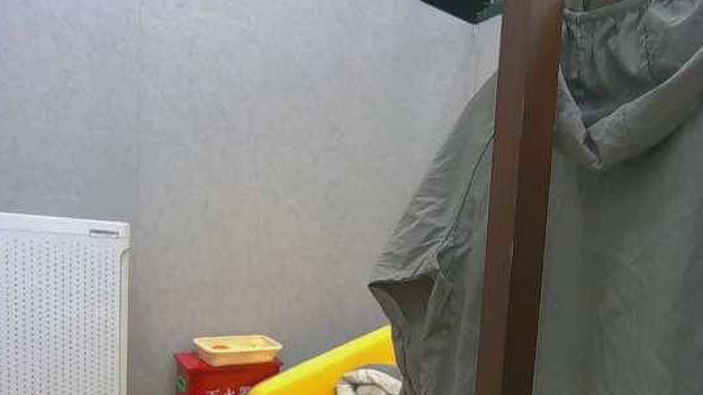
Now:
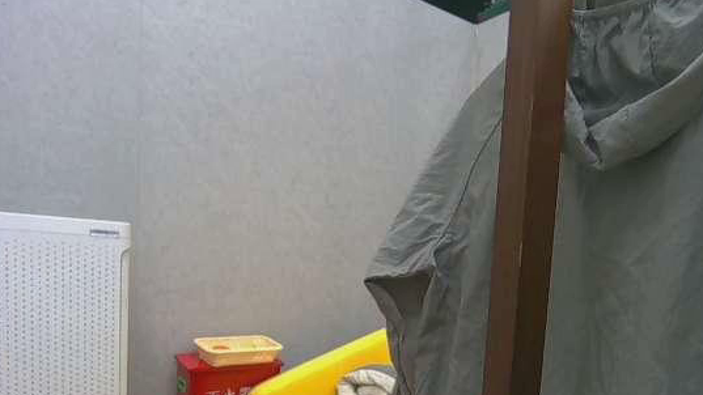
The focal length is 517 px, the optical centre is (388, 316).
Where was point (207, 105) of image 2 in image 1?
[207, 105]
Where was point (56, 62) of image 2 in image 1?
[56, 62]
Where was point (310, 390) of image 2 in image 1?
[310, 389]
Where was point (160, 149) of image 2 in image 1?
[160, 149]
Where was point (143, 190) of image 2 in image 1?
[143, 190]
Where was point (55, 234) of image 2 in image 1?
[55, 234]
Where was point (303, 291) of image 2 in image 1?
[302, 290]
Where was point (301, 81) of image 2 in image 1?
[301, 81]
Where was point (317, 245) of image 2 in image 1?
[317, 245]
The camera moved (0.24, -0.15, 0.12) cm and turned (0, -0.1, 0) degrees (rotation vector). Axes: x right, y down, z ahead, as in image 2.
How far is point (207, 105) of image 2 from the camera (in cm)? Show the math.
Same point in image 1: (207, 105)
Lens distortion: small
Corrected for the turn = (207, 105) rotated by (0, 0.1, 0) degrees = (208, 105)
Shift in x = 208 − 207 = 1 px, too small to triangulate
Depth ≈ 164.8 cm
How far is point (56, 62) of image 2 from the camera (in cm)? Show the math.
Same point in image 1: (56, 62)
Lens distortion: small
Corrected for the turn = (56, 62) rotated by (0, 0.1, 0) degrees = (57, 62)
Shift in x = 57 − 56 = 1 px, too small to triangulate
Depth ≈ 139.9 cm
